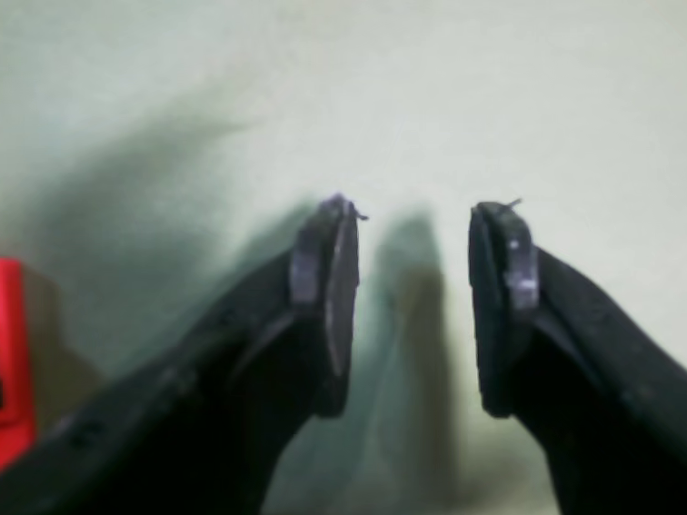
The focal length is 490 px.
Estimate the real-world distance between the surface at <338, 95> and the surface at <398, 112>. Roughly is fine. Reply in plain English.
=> The distance is about 17 mm.
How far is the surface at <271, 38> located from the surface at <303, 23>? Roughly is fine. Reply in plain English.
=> Somewhere around 10 mm.
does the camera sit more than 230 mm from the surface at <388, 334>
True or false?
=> false
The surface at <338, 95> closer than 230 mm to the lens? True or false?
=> true
